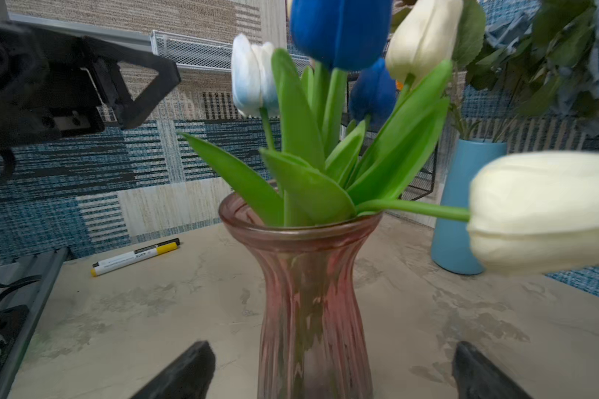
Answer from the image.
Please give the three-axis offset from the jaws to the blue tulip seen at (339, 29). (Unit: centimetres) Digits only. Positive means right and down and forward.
(0.4, -10.1, 3.1)
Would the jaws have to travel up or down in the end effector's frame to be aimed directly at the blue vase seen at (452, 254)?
down
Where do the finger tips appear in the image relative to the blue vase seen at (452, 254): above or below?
below
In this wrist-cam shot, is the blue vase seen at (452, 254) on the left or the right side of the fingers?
right
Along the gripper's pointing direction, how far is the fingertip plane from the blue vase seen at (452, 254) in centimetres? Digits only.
30.4
